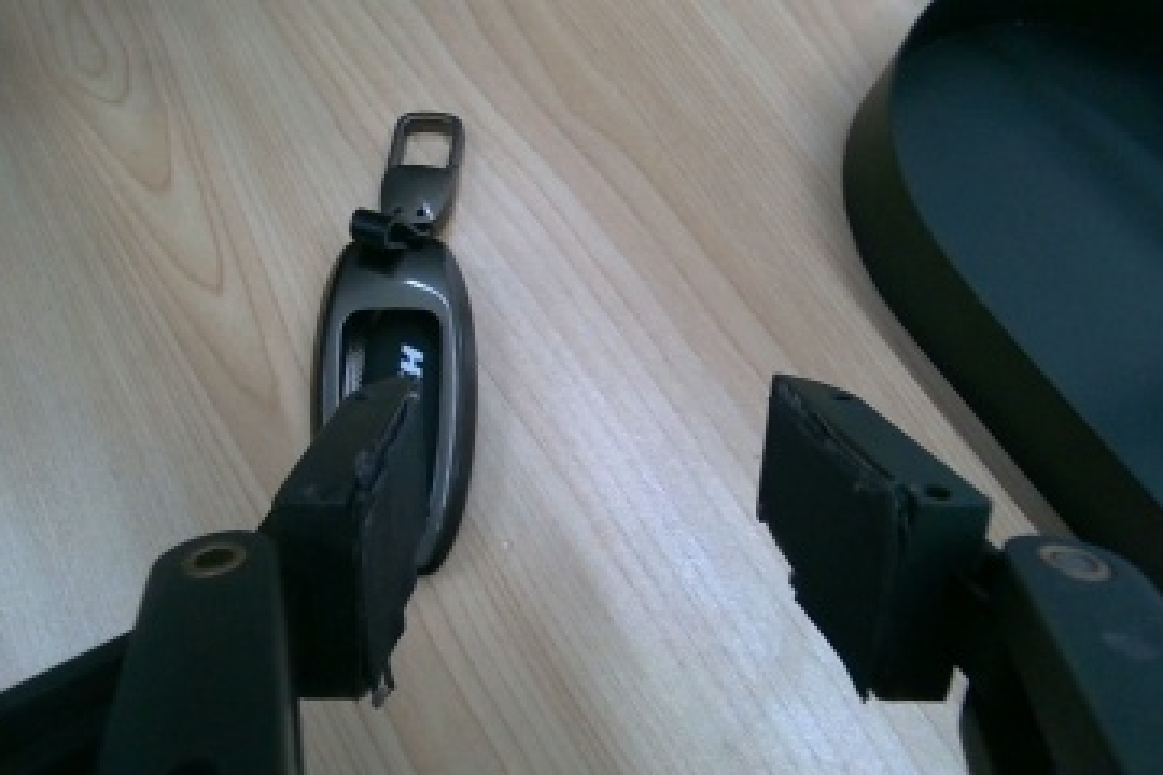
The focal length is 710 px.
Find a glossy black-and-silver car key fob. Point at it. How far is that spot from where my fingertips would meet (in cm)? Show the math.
Where the fingertips would meet: at (590, 427), depth ≈ 11.2 cm
Glossy black-and-silver car key fob: at (395, 327), depth ≈ 18.2 cm
Forward = object depth - fingertip depth = 18.2 - 11.2 = 7.0 cm
Right of the fingertips ≈ -4.5 cm
Down from the fingertips ≈ -2.2 cm
Straight-line distance = √(forward² + right² + down²) = √(7.0² + (-4.5)² + (-2.2)²) = 8.6 cm
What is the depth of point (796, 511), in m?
0.092
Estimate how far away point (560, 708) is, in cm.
16.9
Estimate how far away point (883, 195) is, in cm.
19.7
